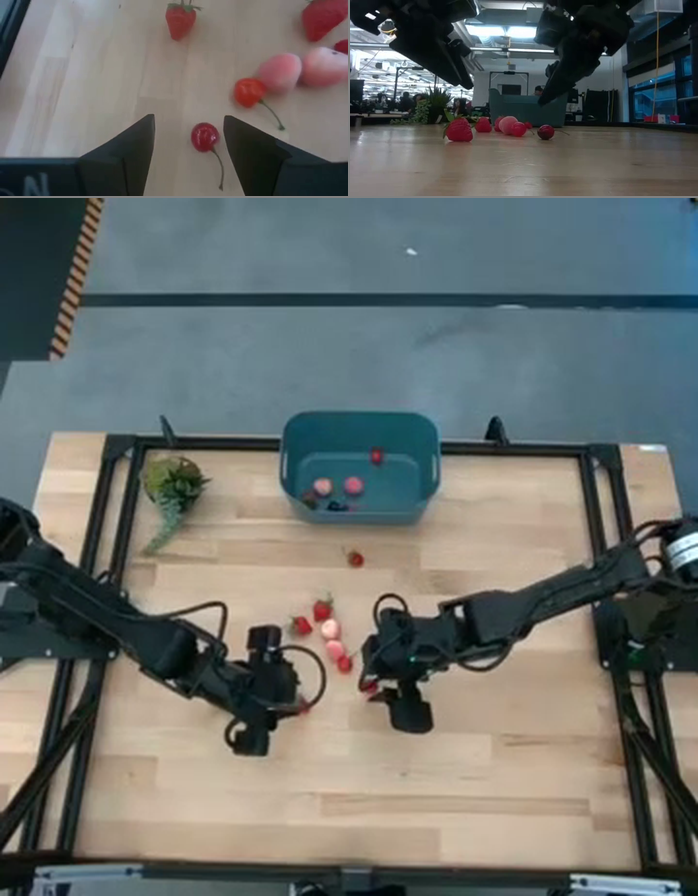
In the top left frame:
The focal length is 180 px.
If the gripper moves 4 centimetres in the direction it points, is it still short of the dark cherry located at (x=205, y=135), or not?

nope

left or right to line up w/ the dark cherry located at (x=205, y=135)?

right

